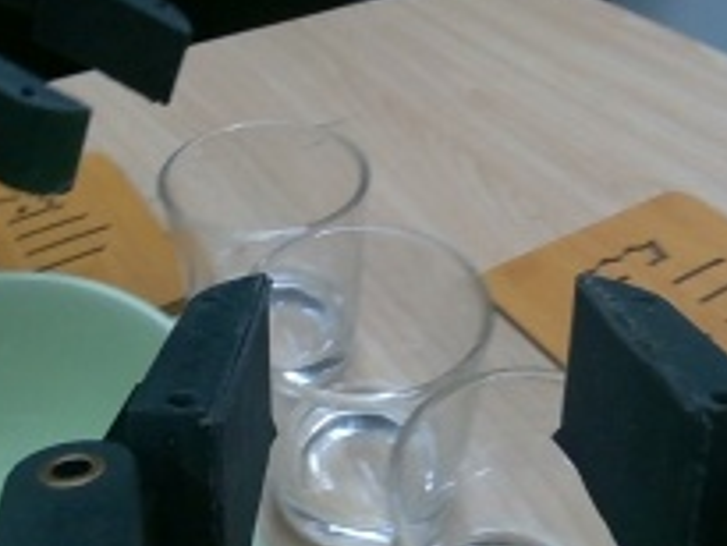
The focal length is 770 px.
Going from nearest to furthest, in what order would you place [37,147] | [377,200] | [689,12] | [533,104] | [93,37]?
[37,147]
[93,37]
[377,200]
[533,104]
[689,12]

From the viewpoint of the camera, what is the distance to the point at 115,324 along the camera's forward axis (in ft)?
0.58

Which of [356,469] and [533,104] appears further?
[533,104]

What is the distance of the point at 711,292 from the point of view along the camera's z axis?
0.34 m

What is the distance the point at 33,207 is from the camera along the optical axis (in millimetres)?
394

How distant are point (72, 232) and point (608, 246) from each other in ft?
0.85

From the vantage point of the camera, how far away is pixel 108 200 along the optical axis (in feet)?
1.31

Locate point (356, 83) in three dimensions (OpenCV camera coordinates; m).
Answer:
(-0.005, -0.124, 0.506)

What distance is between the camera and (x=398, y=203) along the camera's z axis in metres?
0.40

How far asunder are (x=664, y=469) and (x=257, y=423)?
0.04m

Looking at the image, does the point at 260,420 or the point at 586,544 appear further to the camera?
the point at 586,544

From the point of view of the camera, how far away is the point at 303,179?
11.79 inches

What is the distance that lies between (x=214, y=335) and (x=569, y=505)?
169 millimetres

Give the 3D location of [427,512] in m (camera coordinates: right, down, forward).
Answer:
(0.018, 0.068, 0.217)

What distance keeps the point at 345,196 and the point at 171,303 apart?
0.346 feet

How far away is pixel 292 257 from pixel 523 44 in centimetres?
36.6

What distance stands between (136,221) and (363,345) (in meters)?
0.14

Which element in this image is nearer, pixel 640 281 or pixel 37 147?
pixel 37 147

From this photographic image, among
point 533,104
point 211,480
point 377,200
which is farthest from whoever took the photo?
point 533,104

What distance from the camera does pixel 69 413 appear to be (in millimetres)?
195

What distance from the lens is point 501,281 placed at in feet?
1.15

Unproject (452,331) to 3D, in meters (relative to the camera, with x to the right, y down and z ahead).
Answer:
(0.027, 0.018, 0.237)

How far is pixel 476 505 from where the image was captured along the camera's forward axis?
0.23m
